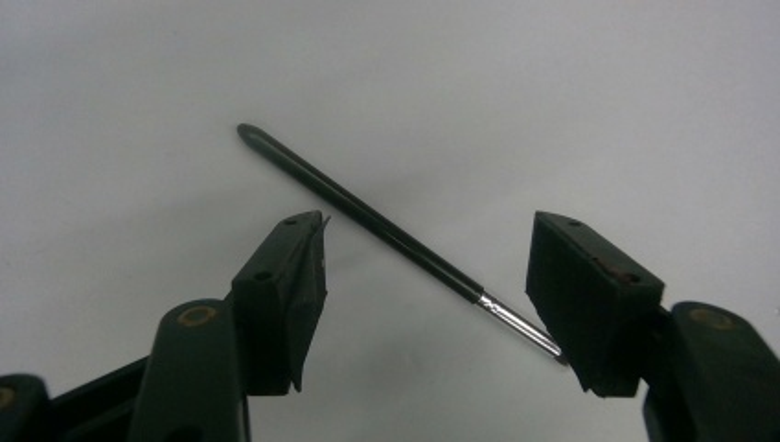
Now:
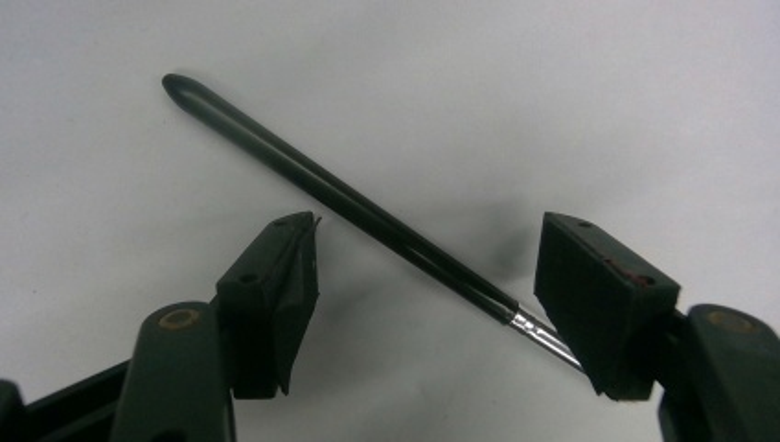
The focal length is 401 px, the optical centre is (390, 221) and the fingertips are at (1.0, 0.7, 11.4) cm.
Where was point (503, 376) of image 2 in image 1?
[474, 347]
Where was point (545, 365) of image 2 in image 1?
[504, 336]
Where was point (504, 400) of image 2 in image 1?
[477, 367]
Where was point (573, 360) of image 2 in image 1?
[535, 338]
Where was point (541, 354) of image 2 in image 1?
[503, 329]
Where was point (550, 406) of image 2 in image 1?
[513, 372]
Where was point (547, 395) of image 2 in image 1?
[508, 364]
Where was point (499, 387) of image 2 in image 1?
[472, 356]
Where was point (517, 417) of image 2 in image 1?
[487, 382]
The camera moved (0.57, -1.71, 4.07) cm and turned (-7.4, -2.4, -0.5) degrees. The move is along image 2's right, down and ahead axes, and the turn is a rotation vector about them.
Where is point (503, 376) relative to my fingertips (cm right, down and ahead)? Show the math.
In image 1: (474, 347)
Lens distortion: small
Corrected for the turn = (474, 347) rotated by (7.4, 2.4, 0.5) degrees = (488, 294)
Parallax in y = 294 - 376 = -82 px
Pixels from centre = 294 - 221 = 73 px
Depth = (focal length * move down - pixels from centre * move ahead) / parallax = (401 * (-1.71) - 73 * 4.07) / (-82) = (-685.71 - 297.11) / (-82) = -982.82 / (-82) = 12.0 cm
Right of the camera = (x - centre x) * depth / focal length = (503 - 390) * 12.0 / 401 = 3.4 cm
Down from the camera = (y - centre y) * depth / focal length = (376 - 221) * 12.0 / 401 = 4.6 cm
Offset = (right, down, depth) - fingertips = (3.4, 4.6, 12.0) - (1.0, 0.7, 11.4) = (2.4, 3.9, 0.6) cm
Between the fingers? no
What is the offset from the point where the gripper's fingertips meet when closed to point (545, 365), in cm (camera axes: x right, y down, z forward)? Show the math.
In image 1: (504, 336)
Lens distortion: small
Corrected for the turn = (504, 336) rotated by (7.4, 2.4, 0.5) degrees = (518, 284)
Parallax in y = 284 - 365 = -81 px
Pixels from centre = 284 - 221 = 63 px
Depth = (focal length * move down - pixels from centre * move ahead) / parallax = (401 * (-1.71) - 63 * 4.07) / (-81) = (-685.71 - 256.41) / (-81) = -942.12 / (-81) = 11.6 cm
Right of the camera = (x - centre x) * depth / focal length = (545 - 390) * 11.6 / 401 = 4.5 cm
Down from the camera = (y - centre y) * depth / focal length = (365 - 221) * 11.6 / 401 = 4.2 cm
Offset = (right, down, depth) - fingertips = (4.5, 4.2, 11.6) - (1.0, 0.7, 11.4) = (3.5, 3.5, 0.2) cm
Between the fingers? no
